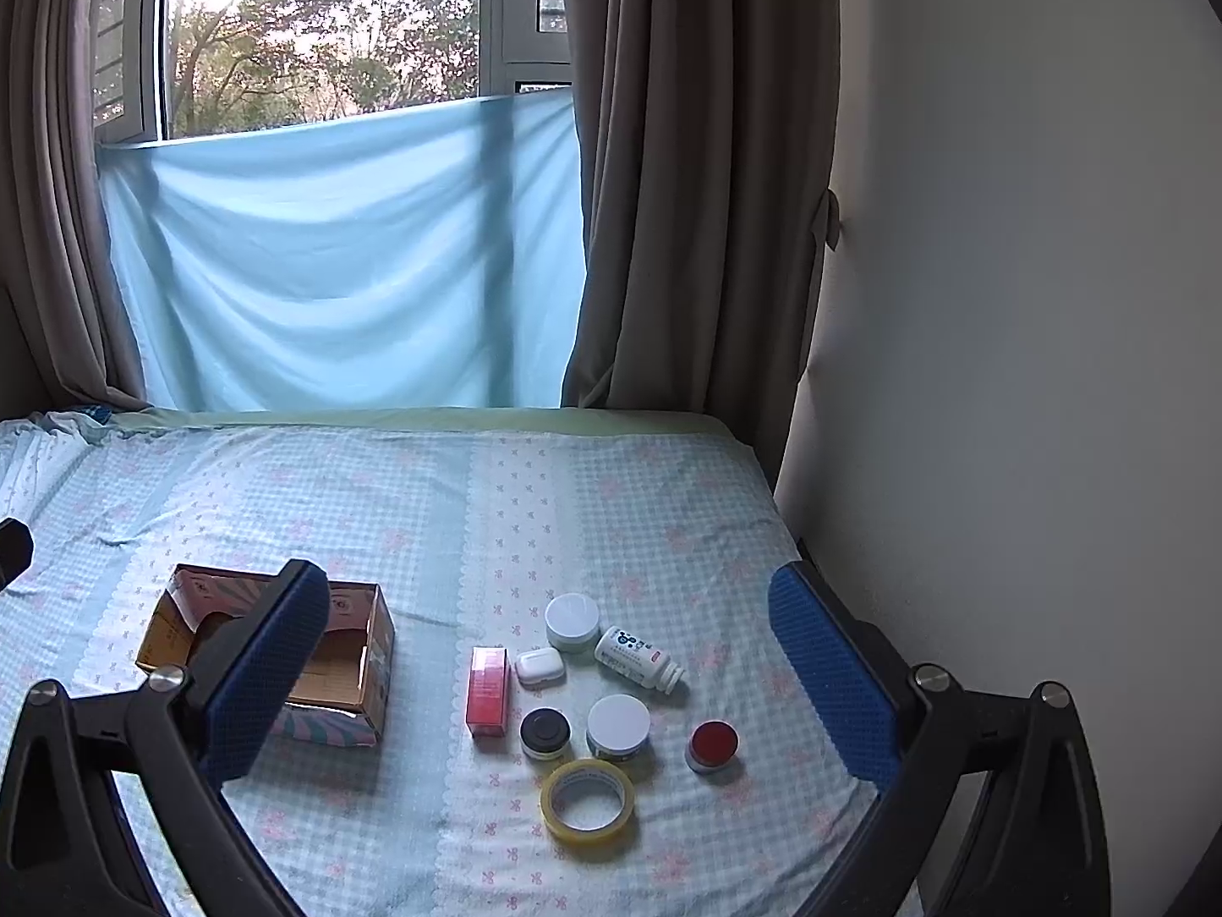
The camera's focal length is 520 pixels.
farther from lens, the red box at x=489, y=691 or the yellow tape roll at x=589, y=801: the red box
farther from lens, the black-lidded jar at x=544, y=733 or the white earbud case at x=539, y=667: the white earbud case
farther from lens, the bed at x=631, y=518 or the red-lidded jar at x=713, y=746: the bed
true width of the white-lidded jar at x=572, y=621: 0.07m
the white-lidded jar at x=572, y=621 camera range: 0.62m
